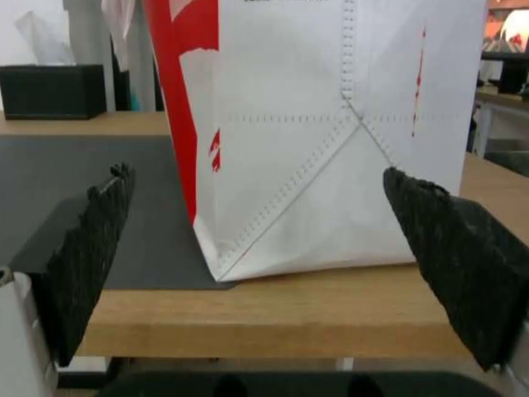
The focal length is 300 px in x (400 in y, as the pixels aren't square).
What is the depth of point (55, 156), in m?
0.487
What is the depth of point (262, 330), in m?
0.191
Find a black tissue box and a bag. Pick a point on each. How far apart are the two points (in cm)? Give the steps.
Black tissue box: at (53, 90), depth ≈ 70.2 cm
Bag: at (333, 114), depth ≈ 19.8 cm
Difference across the image ≈ 51.1 cm
Depth difference = 70.2 − 19.8 = 50.4 cm
Distance = √(difference across the image² + depth difference²) = √(51.1² + 50.4²) = 71.8 cm
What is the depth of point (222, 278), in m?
0.219
